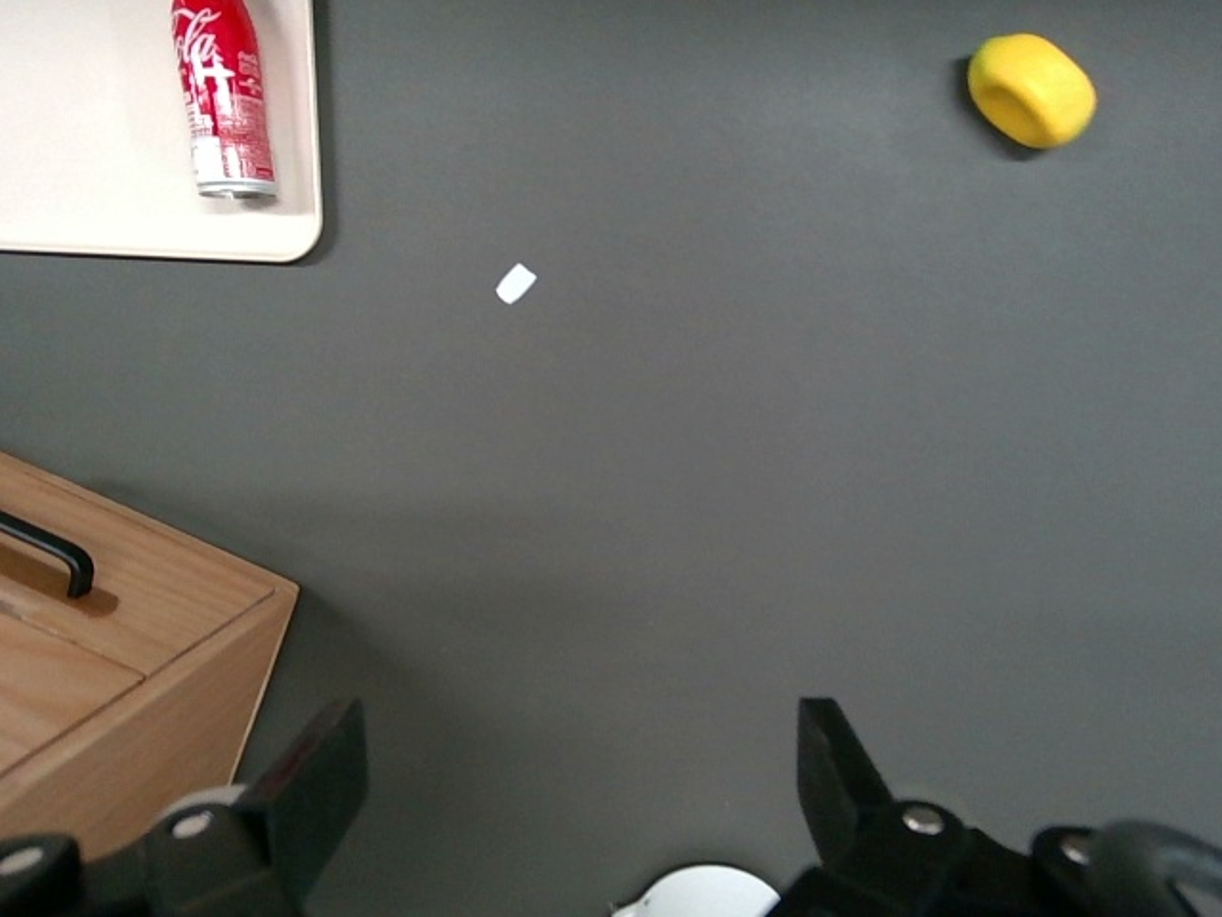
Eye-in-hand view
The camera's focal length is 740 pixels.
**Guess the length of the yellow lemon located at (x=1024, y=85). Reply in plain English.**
Measured end to end, the yellow lemon located at (x=1024, y=85) is approximately 8.7 cm.

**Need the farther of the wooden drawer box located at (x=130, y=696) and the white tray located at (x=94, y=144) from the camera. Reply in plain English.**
Depth comparison of the wooden drawer box located at (x=130, y=696) and the white tray located at (x=94, y=144): the farther is the white tray.

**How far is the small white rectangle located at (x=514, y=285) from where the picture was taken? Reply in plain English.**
The range from the camera to the small white rectangle located at (x=514, y=285) is 55.9 cm.

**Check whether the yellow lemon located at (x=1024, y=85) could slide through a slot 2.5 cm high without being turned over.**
nope

